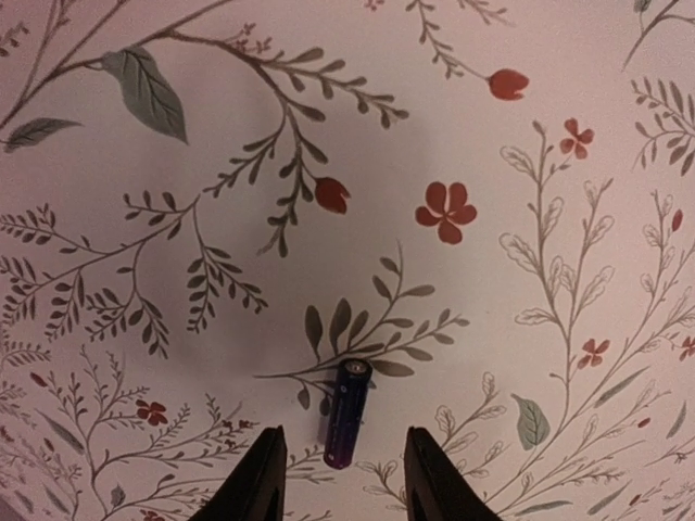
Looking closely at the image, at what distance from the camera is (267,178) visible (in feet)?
0.312

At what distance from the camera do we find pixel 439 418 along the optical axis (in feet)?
0.388

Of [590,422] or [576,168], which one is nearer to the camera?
[576,168]

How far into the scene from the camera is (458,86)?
8.7 cm

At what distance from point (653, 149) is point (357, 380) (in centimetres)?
12.1

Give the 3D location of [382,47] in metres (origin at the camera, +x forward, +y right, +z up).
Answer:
(0.084, 0.010, 0.053)

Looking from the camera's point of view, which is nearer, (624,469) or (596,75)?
(596,75)

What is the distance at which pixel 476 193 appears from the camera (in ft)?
0.312

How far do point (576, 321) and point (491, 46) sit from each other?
9.0 centimetres

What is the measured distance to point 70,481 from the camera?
145 millimetres

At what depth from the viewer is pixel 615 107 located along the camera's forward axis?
0.085m

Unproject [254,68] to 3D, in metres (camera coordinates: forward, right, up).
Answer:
(0.086, -0.023, 0.048)

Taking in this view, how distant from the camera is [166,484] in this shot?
0.447 ft

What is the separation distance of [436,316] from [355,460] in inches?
2.62

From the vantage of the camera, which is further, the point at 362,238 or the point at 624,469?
the point at 624,469

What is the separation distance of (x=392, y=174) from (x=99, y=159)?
0.287 ft

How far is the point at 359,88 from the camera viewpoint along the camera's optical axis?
0.088 metres

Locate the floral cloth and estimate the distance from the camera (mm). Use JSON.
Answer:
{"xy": [218, 163], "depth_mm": 94}
